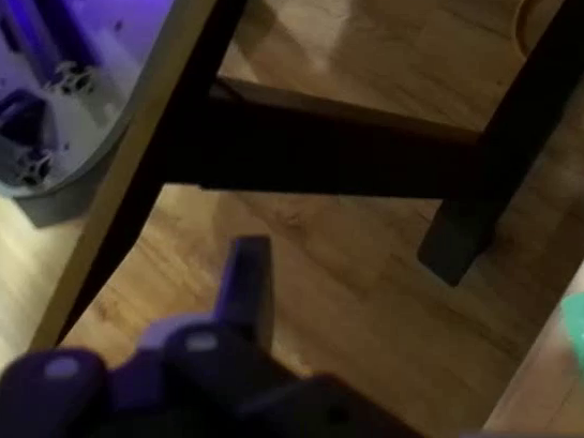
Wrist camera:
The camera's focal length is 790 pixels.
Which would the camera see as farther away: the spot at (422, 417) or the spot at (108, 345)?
The spot at (108, 345)

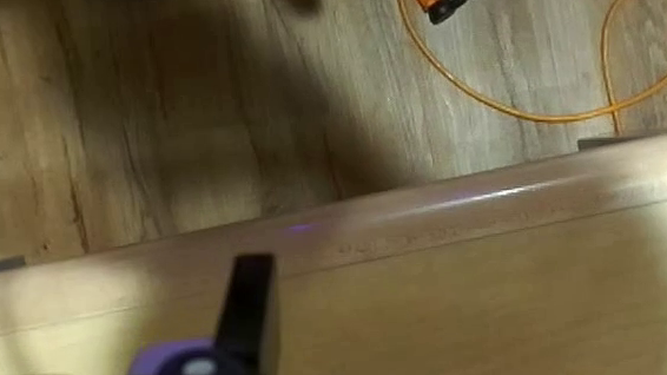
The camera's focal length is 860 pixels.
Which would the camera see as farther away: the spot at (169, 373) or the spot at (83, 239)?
The spot at (83, 239)

